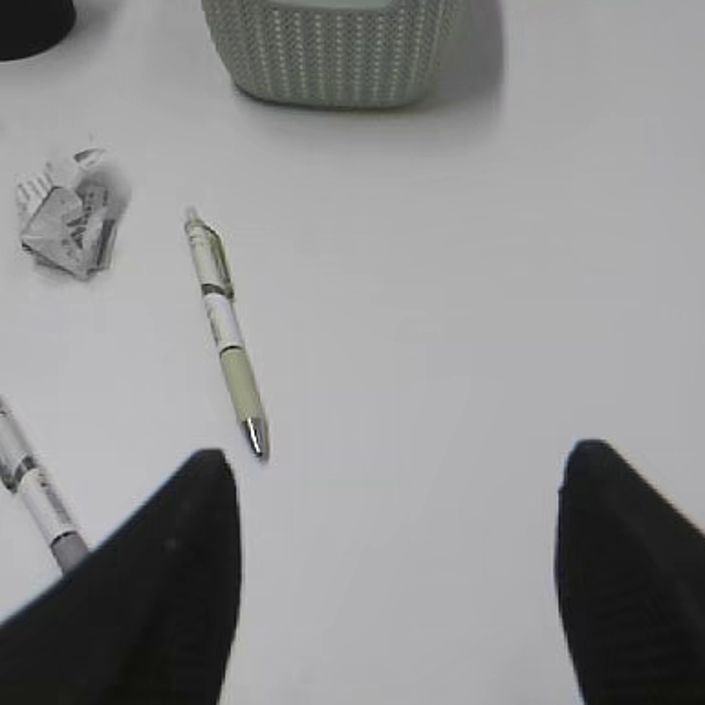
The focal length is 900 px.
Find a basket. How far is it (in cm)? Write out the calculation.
Location: (334, 15)
Edges: (207, 15), (456, 15)
Span in pixels = 456 - 207 = 249 px
Actual span ≈ 12.9 cm
Distance from the camera = focal length × actual span / span in pixels = 900 × 12.9 / 249 = 46.6 cm
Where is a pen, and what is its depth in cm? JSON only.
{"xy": [209, 253], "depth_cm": 43.4}
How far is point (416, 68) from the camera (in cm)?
49.0
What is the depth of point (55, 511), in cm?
35.2
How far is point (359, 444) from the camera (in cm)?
38.6
